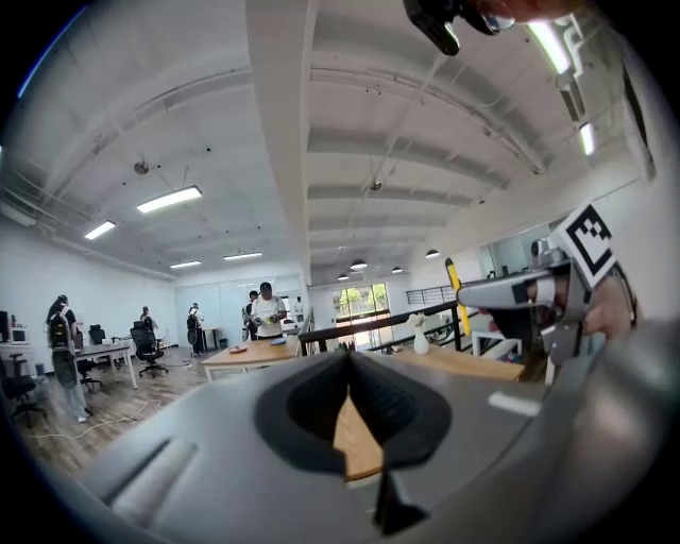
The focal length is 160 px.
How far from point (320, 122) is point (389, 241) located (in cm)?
525.7

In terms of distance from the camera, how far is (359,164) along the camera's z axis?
9.430 feet

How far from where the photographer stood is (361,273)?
6.92m

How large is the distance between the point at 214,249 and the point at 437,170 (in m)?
7.40

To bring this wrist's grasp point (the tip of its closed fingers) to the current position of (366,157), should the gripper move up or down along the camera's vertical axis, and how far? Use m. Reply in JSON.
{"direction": "up", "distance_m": 2.265}

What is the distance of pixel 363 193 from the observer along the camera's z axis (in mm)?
3810

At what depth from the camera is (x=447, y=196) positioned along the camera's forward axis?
4337 mm

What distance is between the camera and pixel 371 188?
7.903 ft

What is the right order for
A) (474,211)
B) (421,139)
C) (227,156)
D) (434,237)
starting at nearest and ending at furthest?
1. (227,156)
2. (421,139)
3. (474,211)
4. (434,237)

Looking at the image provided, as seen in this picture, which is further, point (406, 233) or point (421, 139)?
point (406, 233)

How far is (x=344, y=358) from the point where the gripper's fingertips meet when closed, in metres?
0.01

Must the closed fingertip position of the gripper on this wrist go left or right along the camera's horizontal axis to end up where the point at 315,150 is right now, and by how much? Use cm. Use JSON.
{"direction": "left", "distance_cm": 45.6}

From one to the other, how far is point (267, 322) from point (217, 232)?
3.85m

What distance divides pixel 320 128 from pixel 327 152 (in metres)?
0.40

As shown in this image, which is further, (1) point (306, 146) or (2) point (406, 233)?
(2) point (406, 233)

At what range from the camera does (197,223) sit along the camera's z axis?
3.39 meters

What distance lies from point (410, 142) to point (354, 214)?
270.3 cm

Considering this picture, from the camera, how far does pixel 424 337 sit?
105.7 centimetres

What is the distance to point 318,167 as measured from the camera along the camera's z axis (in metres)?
2.81

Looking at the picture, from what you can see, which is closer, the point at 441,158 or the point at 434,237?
the point at 441,158

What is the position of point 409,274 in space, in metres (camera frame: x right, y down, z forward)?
(3.197, 0.161, 7.450)

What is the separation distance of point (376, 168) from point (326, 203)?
1619 millimetres

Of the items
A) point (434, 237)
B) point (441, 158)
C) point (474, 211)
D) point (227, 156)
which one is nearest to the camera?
point (227, 156)

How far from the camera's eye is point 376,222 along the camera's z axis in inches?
208.87

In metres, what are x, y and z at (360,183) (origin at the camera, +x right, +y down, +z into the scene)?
(0.403, -2.100, 3.518)

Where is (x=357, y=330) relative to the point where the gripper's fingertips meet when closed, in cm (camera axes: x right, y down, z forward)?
(10.6, 44.2, 116.8)

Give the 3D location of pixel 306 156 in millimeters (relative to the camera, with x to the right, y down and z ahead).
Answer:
(-668, -2061, 2477)
